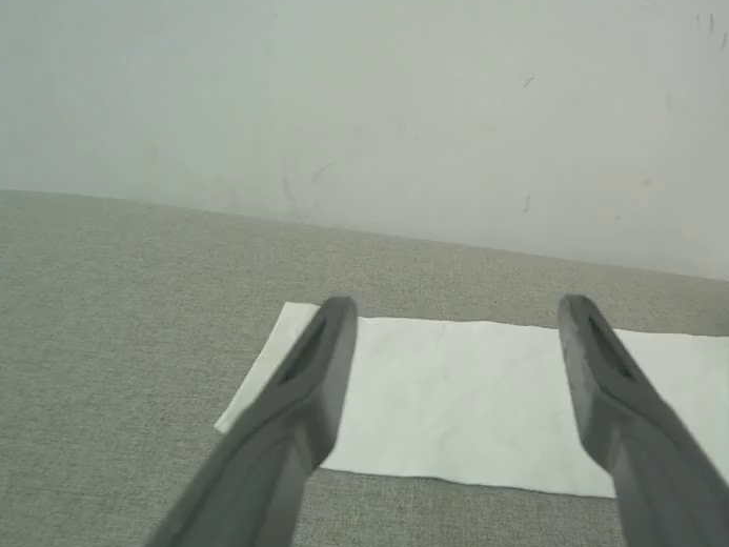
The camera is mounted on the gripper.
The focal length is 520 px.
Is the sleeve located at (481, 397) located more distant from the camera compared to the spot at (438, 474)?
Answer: yes
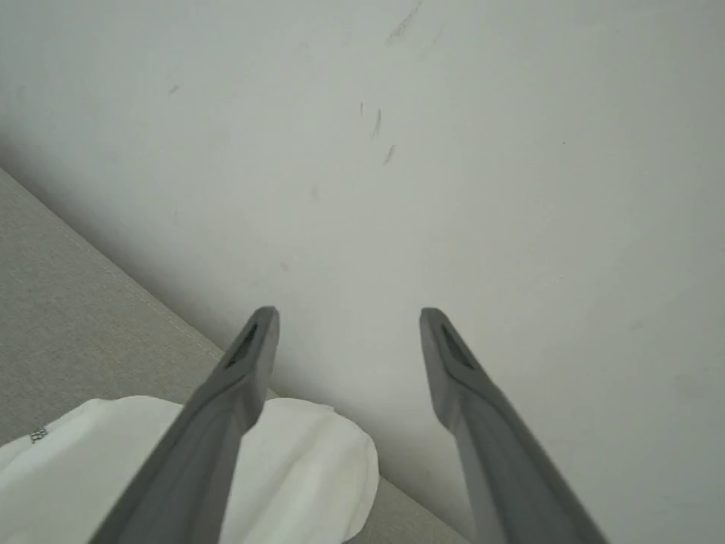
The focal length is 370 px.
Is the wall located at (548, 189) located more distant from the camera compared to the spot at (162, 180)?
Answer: no
